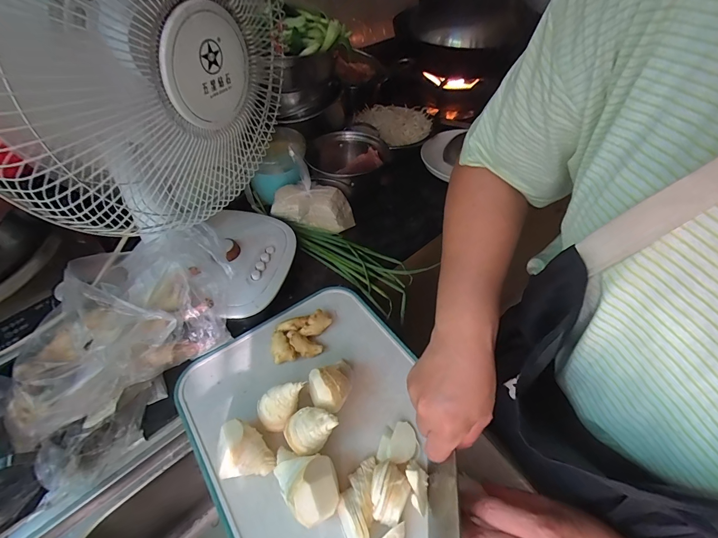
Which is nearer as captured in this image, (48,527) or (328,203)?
(48,527)

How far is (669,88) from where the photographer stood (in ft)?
0.562

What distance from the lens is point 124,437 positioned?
0.398 meters

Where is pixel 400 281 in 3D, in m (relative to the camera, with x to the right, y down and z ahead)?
(0.066, 0.020, 0.554)

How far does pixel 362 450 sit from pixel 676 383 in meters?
0.304

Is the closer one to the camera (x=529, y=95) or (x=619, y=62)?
(x=619, y=62)

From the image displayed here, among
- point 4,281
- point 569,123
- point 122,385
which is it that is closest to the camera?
point 569,123

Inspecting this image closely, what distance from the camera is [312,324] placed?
1.574 feet

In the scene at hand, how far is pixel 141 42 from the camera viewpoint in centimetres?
28.2

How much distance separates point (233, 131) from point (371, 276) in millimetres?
298

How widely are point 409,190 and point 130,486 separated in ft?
2.041

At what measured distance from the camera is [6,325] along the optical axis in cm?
43.0

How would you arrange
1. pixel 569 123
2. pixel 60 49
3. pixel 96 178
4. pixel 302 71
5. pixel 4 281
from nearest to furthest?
pixel 569 123
pixel 60 49
pixel 96 178
pixel 4 281
pixel 302 71

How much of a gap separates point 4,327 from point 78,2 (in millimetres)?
385

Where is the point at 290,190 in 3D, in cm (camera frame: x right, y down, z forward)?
(-11.9, -13.7, 61.0)

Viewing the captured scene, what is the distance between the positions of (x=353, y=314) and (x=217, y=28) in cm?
36.3

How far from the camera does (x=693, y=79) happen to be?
16.3cm

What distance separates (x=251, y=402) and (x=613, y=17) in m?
0.472

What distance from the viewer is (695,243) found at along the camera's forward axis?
0.166m

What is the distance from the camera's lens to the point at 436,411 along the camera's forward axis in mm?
300

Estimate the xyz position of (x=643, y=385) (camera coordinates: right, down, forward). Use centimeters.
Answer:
(15.2, 6.2, 18.7)

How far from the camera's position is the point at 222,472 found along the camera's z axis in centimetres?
35.4

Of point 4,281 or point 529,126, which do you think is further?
point 4,281
